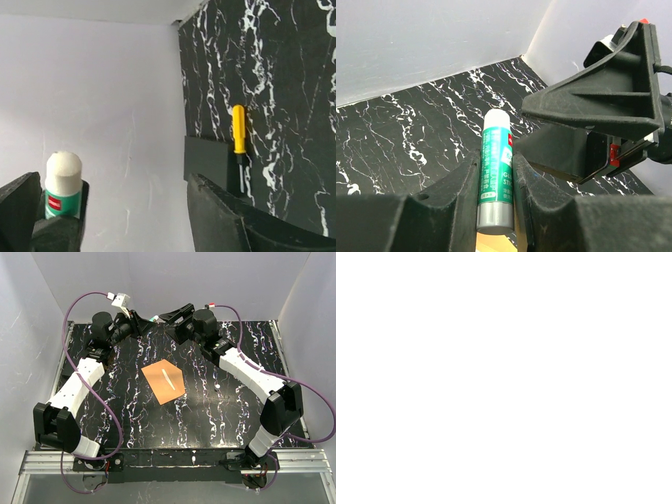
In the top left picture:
**Does the yellow screwdriver at pixel column 239, row 137 lie closer than 300mm to the tips of the claw?**
no

